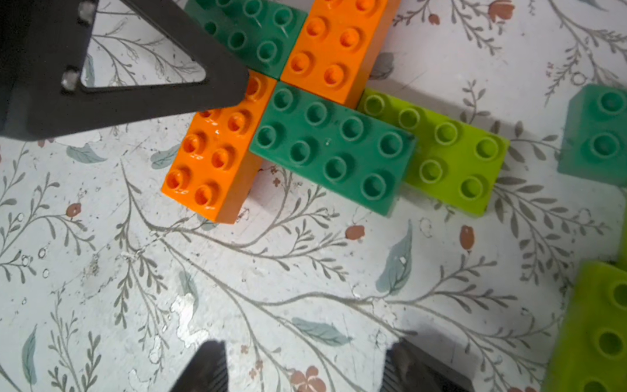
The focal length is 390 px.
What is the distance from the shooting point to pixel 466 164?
0.162m

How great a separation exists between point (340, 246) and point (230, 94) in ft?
0.277

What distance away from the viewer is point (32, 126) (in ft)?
0.365

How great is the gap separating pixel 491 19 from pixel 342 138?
0.323 feet

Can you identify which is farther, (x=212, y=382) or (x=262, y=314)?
(x=262, y=314)

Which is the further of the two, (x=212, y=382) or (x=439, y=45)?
(x=439, y=45)

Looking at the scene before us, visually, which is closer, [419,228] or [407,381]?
[407,381]

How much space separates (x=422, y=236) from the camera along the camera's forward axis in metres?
0.183

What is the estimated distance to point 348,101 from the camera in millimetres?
163

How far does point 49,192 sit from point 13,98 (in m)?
0.158

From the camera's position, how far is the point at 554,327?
16.7cm

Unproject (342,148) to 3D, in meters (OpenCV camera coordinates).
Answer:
(0.012, -0.019, 0.156)

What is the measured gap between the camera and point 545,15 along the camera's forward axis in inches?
6.98

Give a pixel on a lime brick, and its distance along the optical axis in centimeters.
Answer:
[456, 159], 16.3 centimeters

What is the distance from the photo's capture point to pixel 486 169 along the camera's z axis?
160 millimetres

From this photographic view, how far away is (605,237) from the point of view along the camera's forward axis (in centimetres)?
16.4

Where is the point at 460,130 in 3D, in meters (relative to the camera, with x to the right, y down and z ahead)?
(0.062, -0.026, 0.163)

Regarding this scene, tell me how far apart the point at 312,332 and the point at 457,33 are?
15.1 cm
